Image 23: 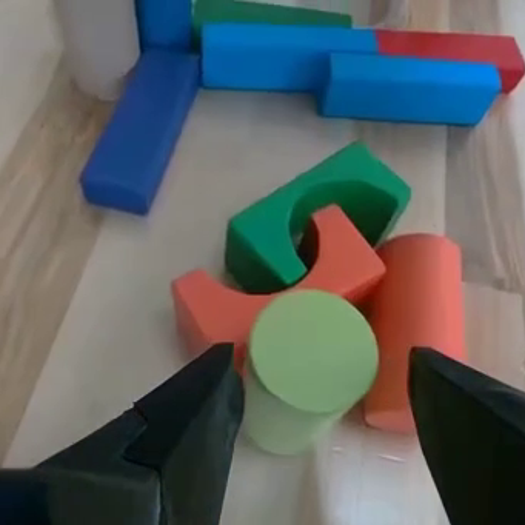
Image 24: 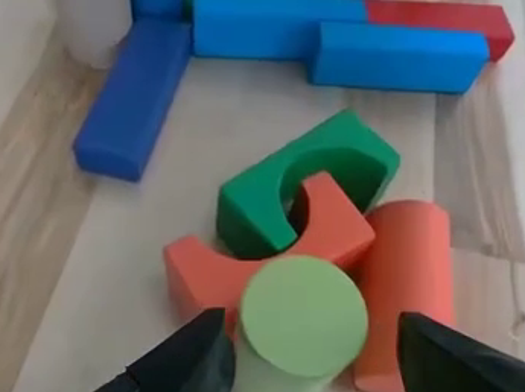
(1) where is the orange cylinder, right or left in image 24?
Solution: right
